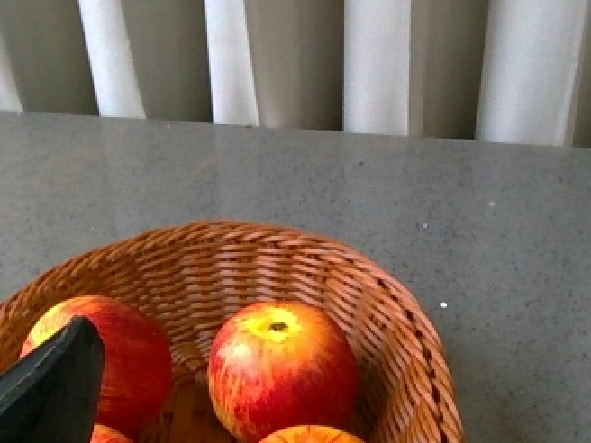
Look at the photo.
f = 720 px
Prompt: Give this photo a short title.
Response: Red Fruit in a Woven Basket

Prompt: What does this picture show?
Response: Several red and yellow fruits that look like apples sit in a brown woven basket on a speckled grey surface, with a pale pleated curtain behind and a dark gripper finger at the lower left.

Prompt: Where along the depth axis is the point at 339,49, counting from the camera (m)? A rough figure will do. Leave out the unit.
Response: 0.68

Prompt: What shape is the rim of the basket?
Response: The rim is curved and looks round or oval.

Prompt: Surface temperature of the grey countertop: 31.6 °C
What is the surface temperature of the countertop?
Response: The countertop's surface temperature is 31.6 °C.

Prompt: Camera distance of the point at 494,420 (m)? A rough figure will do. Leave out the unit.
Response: 0.40

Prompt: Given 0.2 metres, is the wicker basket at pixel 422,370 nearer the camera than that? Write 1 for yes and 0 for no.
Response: 0

